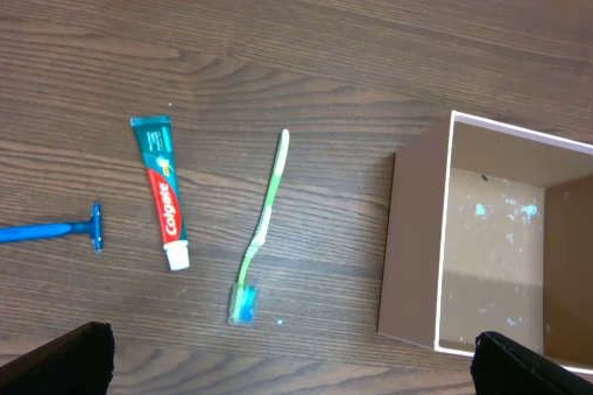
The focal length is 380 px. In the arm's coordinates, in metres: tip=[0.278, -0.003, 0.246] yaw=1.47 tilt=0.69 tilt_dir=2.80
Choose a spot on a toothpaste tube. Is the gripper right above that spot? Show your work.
Toothpaste tube: at (152, 127)
Going straight down, the gripper lands at: (235, 306)
Offset right in the image ≈ -0.084 m
Offset up in the image ≈ 0.158 m
Image right, in the arm's axes = (cos(yaw), sin(yaw)) = (cos(1.47), sin(1.47)) = (0.101, 0.995)
Image up, in the arm's axes = (-sin(yaw), cos(yaw)) = (-0.995, 0.101)
Move = offset right × image right + offset up × image up = -0.084 × (0.101, 0.995) + 0.158 × (-0.995, 0.101) = (-0.166, -0.068) m
New position = tip + move = (0.278, -0.003) + (-0.166, -0.068) = (0.112, -0.071) m
Length of the move = √((-0.166)² + (-0.068)²) = 0.179 m
Lined up (within 0.02 m)? 0.179 ≥ 0.02, so no
